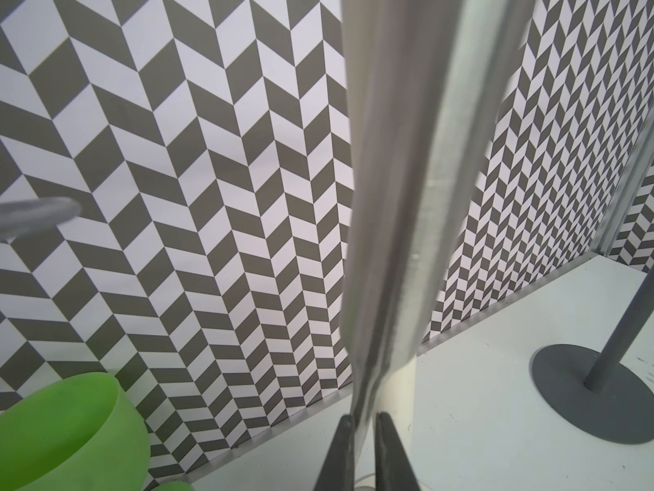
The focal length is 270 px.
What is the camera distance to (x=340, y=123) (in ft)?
0.838

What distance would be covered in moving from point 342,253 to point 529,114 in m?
0.294

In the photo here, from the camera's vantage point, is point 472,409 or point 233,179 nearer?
point 233,179

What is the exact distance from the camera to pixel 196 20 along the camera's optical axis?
0.634 ft

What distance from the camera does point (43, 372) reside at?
9.16 inches

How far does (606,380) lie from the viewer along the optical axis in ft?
1.059

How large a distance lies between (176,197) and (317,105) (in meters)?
0.136

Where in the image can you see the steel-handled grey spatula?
(402, 212)

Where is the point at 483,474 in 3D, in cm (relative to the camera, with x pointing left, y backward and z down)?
(-17.0, -27.4, 23.4)

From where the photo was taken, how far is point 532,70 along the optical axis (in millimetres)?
315

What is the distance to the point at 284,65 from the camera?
8.72 inches

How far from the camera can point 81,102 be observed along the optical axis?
189 mm

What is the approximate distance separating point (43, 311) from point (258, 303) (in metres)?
0.158

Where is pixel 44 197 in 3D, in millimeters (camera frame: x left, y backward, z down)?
(185, -198, -29)

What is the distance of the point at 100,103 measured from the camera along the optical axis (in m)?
0.192

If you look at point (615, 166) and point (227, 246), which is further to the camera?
point (615, 166)

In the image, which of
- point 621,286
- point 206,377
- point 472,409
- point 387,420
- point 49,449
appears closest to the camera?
point 387,420

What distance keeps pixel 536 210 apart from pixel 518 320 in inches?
6.96
